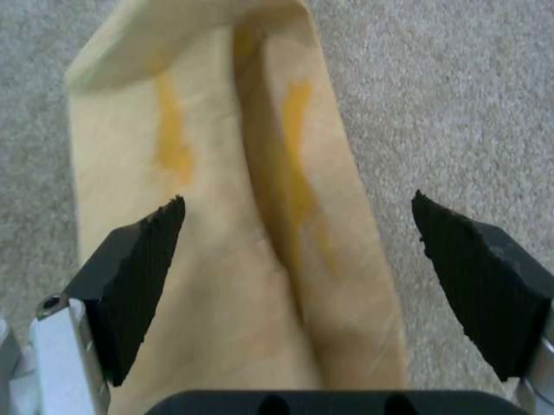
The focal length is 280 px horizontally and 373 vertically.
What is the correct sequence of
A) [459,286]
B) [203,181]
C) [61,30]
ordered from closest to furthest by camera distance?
[459,286], [203,181], [61,30]

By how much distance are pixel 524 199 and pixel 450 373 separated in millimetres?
108

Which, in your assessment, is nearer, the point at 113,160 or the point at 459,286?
the point at 459,286

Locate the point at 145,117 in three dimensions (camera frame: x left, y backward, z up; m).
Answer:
(0.087, -0.183, 0.045)

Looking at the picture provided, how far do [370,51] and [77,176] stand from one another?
0.711 ft

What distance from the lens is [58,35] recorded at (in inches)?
8.23

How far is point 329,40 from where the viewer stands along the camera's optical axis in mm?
218

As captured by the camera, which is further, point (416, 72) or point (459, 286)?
point (416, 72)

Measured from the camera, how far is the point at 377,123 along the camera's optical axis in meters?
0.203

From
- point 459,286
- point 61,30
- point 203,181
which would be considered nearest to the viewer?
point 459,286

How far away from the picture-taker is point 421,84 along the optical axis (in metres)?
0.212

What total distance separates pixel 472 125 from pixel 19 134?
1.049 feet

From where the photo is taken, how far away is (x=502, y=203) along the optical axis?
0.194m

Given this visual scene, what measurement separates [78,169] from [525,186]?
302 millimetres

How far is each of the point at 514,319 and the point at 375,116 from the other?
0.148 metres

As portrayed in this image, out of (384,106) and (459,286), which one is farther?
(384,106)

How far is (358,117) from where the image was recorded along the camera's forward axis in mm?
204

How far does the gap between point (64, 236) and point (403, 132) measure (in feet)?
0.765

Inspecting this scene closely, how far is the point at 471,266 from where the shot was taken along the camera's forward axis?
3.61 inches

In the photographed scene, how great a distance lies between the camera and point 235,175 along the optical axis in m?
0.174

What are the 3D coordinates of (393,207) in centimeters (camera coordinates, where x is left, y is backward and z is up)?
(-7.8, -18.9, 0.1)

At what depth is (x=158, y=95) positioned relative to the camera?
0.184 meters

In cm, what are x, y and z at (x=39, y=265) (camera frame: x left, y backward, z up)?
(14.7, -17.2, -2.6)
